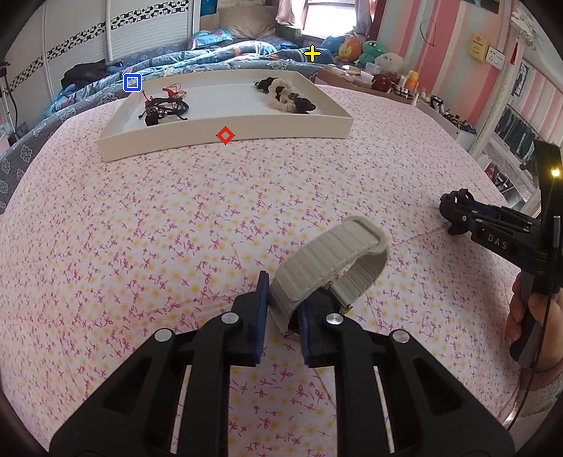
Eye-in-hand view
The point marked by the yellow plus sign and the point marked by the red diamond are ninety-nine centimetres apart.
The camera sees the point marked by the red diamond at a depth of twenty-three centimetres.
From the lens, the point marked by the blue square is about fifty-one centimetres away.
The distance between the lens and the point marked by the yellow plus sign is eighty-four centimetres.
